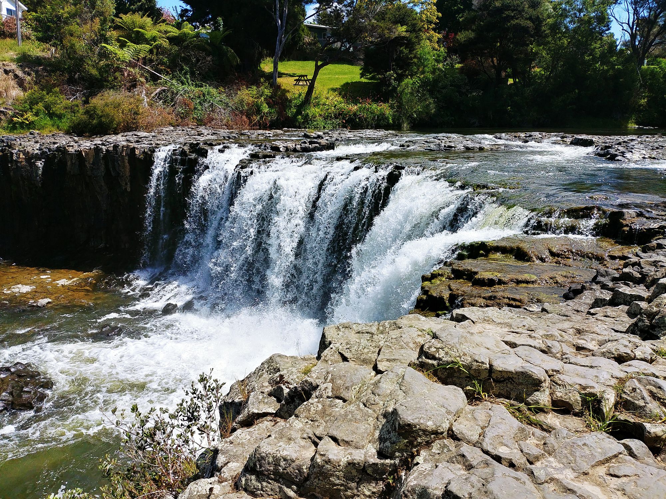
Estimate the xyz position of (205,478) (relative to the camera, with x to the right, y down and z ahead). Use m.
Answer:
(-0.96, 1.72, 3.63)

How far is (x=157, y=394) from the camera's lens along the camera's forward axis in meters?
8.35

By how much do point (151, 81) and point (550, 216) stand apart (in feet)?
71.6

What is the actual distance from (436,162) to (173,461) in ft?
34.5

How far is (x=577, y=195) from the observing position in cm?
980

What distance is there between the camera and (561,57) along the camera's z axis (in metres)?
30.7

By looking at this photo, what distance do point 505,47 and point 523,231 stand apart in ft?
85.6

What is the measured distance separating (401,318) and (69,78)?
24286 mm

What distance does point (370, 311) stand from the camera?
338 inches

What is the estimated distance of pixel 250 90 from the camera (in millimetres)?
25266

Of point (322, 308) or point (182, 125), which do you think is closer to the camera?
point (322, 308)

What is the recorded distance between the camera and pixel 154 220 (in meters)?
15.1

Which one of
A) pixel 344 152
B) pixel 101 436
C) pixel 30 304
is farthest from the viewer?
pixel 344 152

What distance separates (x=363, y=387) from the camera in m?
3.74

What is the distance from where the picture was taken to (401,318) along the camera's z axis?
5.14 m

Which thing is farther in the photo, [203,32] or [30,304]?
[203,32]

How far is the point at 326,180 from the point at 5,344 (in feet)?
25.9

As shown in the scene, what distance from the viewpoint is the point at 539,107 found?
30391 millimetres

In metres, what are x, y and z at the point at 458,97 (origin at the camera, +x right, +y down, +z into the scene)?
(7.89, -9.54, 30.23)

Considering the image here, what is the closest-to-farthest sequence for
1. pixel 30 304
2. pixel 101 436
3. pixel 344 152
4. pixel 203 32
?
pixel 101 436 < pixel 30 304 < pixel 344 152 < pixel 203 32

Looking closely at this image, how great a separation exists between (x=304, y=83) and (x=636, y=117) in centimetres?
2094

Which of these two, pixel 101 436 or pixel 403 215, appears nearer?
pixel 101 436

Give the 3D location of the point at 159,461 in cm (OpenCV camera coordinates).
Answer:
(-151, 184, 419)
